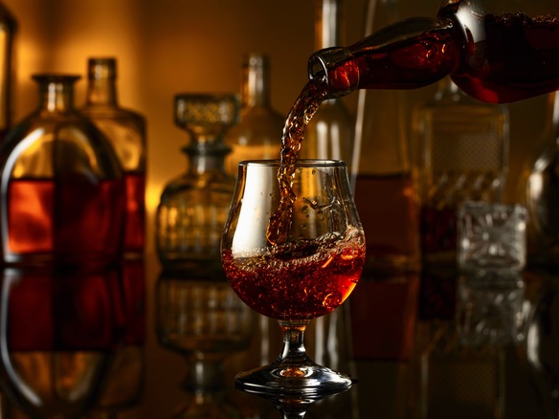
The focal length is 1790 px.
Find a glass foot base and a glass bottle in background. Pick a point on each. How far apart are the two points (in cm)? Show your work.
Glass foot base: at (293, 382), depth ~ 110.9 cm
Glass bottle in background: at (122, 143), depth ~ 171.1 cm
Gap across the image ~ 21.2 cm
Depth gap = 171.1 - 110.9 = 60.2 cm
Straight-line distance = sqrt(gap across the image**2 + depth gap**2) = sqrt(21.2**2 + 60.2**2) = 63.8 cm
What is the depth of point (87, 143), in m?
1.598
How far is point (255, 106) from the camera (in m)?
1.662
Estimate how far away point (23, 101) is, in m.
1.831
